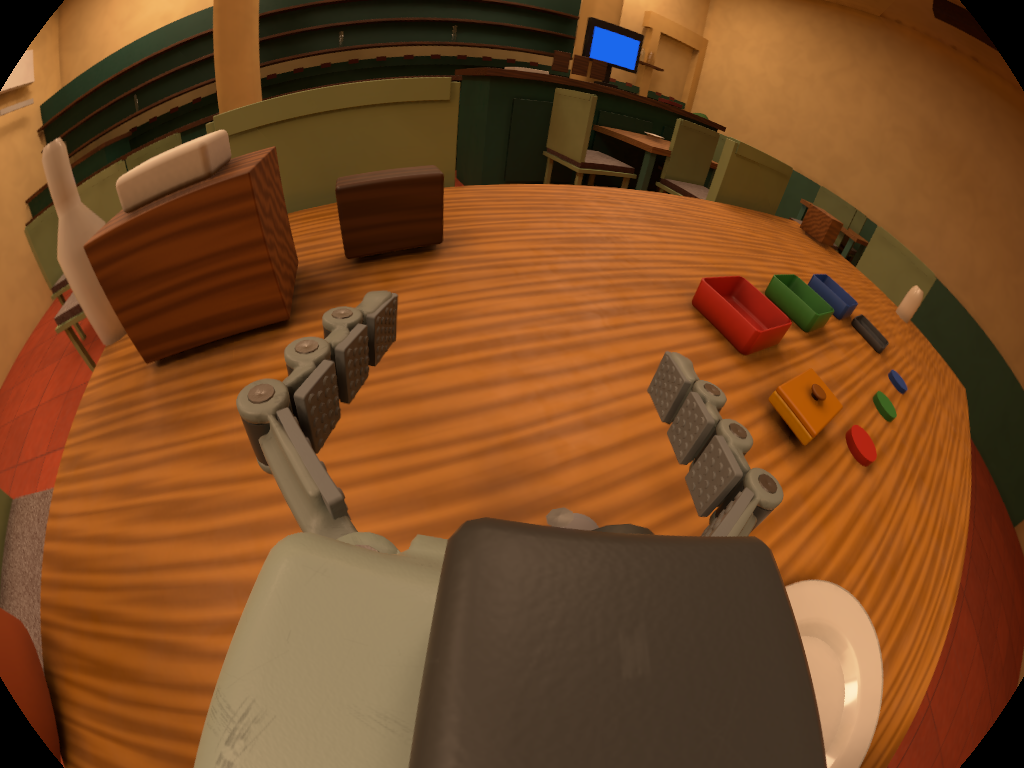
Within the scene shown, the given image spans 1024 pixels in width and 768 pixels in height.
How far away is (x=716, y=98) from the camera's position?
12.758 ft

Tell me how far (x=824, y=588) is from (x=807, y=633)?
38mm

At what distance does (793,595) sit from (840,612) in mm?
66

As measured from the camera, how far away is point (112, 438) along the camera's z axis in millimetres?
193

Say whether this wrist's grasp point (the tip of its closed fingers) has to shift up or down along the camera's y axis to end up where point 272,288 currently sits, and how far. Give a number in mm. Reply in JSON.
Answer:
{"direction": "up", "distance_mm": 75}

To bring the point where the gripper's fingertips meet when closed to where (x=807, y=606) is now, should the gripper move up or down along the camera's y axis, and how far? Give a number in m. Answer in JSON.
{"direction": "down", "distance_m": 0.183}

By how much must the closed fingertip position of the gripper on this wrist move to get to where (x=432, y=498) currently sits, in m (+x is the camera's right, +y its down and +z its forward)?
(-0.061, 0.094, 0.077)

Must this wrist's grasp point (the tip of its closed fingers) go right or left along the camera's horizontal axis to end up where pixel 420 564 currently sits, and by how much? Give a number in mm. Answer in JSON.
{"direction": "left", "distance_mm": 20}

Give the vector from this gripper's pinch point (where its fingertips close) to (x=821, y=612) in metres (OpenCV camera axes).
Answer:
(0.229, 0.193, 0.008)

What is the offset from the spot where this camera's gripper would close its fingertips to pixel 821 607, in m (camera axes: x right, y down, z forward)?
(0.230, 0.189, 0.011)

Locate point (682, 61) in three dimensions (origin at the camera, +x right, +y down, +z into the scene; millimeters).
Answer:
(2905, -5495, 3766)

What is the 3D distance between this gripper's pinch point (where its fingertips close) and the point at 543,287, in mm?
277

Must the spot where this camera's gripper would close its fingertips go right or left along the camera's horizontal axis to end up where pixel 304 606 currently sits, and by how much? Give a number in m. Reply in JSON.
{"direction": "left", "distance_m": 0.032}

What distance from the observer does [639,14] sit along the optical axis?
3010mm

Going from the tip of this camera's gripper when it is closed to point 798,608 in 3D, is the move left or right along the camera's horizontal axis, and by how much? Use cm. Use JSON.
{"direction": "right", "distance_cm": 20.1}

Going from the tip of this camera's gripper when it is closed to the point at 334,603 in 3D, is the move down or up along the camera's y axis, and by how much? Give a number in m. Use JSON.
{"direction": "down", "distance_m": 0.043}

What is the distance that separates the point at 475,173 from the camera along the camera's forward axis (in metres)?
2.564

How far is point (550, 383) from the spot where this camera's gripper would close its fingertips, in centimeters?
16.0

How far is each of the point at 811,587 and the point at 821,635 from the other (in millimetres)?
48

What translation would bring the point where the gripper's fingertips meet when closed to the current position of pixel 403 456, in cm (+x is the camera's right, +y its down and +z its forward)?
(-8.6, 6.9, 9.5)
